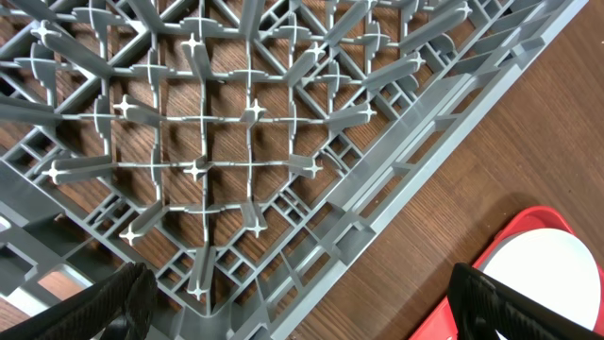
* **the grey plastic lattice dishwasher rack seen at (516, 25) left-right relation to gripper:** right
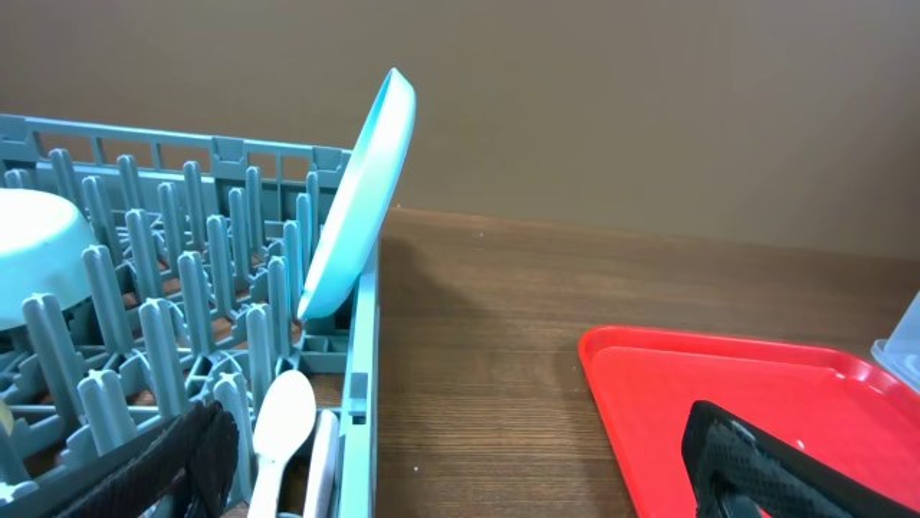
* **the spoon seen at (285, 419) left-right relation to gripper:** left
